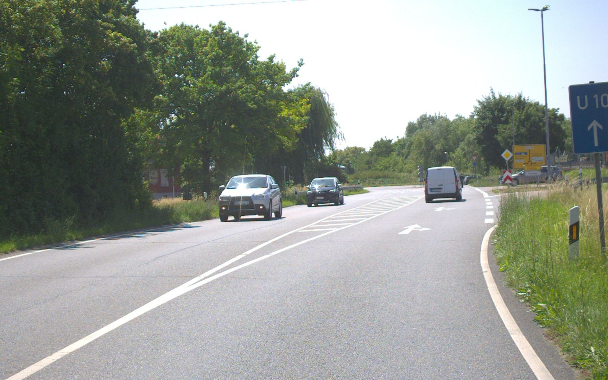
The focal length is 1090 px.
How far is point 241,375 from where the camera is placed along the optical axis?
8018 mm

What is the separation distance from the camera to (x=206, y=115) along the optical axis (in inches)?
2815

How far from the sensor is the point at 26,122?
2597 cm

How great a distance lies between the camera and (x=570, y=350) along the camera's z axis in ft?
29.8

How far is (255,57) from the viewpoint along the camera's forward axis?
70346 millimetres

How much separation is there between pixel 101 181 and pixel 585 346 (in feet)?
85.0

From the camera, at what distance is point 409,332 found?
399 inches

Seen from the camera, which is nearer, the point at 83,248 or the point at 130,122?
the point at 83,248

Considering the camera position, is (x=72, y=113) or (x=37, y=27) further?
(x=72, y=113)

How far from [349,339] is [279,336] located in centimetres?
70

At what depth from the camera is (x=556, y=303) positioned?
10.8 meters

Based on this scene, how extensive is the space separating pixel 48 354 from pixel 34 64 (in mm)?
19705

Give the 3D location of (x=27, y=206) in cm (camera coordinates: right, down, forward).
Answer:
(-677, 50, 2681)

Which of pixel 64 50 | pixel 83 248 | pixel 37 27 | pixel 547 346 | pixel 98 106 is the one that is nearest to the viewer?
pixel 547 346

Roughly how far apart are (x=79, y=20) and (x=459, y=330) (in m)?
22.7

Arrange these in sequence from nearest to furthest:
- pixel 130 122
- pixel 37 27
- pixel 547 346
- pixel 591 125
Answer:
pixel 547 346
pixel 591 125
pixel 37 27
pixel 130 122

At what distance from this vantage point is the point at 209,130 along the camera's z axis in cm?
6687

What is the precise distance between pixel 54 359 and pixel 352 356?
2396 mm

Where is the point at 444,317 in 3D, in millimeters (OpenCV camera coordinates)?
(1469, 1338, 11164)

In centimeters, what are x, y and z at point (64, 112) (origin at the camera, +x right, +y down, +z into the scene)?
(-641, -196, 2925)

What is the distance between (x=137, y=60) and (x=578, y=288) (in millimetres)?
22496

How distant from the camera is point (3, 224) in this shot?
24.1 meters
